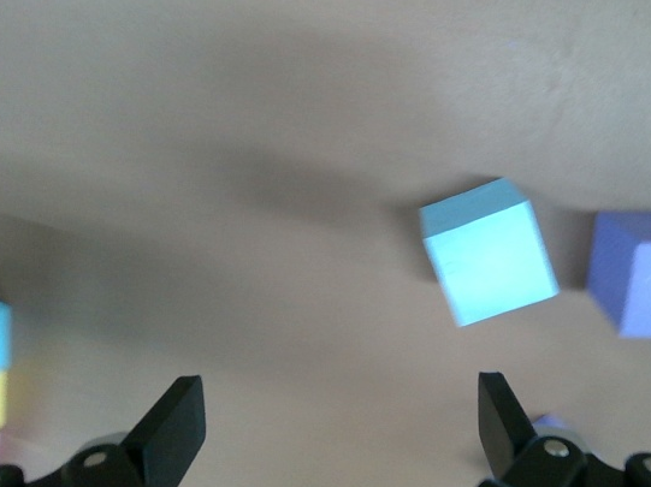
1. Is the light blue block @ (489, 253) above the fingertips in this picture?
Yes.
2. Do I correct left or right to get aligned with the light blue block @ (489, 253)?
Right.
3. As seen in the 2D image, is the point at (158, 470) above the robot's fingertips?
No.
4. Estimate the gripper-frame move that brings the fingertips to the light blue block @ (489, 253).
0.078 m right, 0.024 m up, 0.105 m forward.
